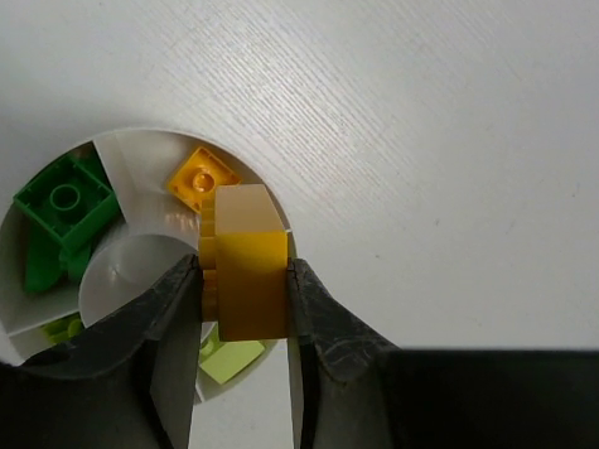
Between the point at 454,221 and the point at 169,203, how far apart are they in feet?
0.718

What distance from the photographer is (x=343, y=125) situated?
34.2 cm

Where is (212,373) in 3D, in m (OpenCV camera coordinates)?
(-0.046, 0.079, 0.261)

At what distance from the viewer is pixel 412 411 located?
0.110ft

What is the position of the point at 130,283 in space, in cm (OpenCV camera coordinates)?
(-7.8, 2.7, 22.3)

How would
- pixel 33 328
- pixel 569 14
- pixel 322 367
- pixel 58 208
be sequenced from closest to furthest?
pixel 322 367 → pixel 58 208 → pixel 33 328 → pixel 569 14

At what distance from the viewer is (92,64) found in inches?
11.44

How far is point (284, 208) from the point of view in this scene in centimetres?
34.5

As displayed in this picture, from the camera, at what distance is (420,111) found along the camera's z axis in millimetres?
355

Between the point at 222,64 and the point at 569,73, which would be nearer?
the point at 222,64

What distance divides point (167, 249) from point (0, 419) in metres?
0.181

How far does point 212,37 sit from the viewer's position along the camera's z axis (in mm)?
306

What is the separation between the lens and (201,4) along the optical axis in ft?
0.981

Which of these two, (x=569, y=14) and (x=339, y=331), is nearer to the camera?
(x=339, y=331)

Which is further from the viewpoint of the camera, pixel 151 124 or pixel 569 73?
pixel 569 73

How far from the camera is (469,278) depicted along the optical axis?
1.309ft

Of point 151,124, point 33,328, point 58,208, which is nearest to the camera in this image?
point 58,208

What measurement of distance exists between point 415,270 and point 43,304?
25.9cm

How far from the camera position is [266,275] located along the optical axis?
13.6cm

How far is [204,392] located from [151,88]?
0.184 metres

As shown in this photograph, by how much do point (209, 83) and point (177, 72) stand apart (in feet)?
0.071

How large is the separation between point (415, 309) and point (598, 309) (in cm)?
17.2

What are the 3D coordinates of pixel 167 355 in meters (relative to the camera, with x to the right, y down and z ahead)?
(-0.024, 0.023, 0.088)
